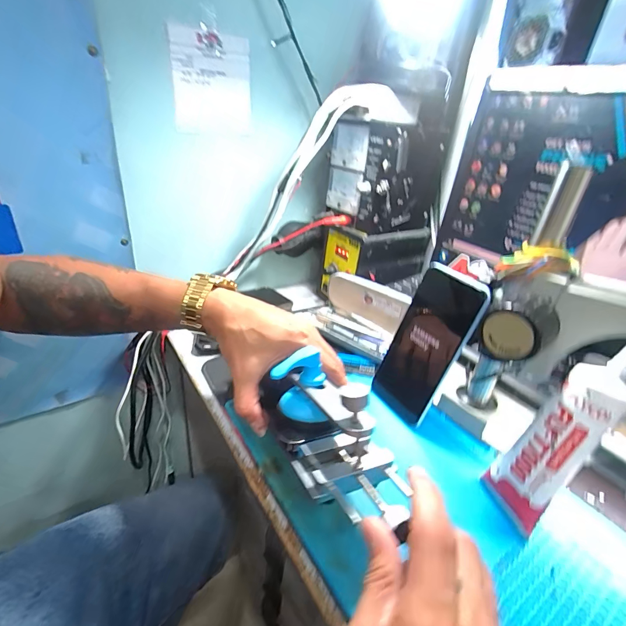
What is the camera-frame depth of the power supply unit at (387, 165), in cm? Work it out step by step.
Edge pixels: (423, 99), (422, 228)
Real size across the line of sight ~ 19.9 cm
Apparent size = sqrt((423 - 422)**2 + (228 - 99)**2) = 129 px
Focal length ~ 350 px
Depth = focal length * real size / apparent size = 350 * 19.9 / 129 = 54.0 cm
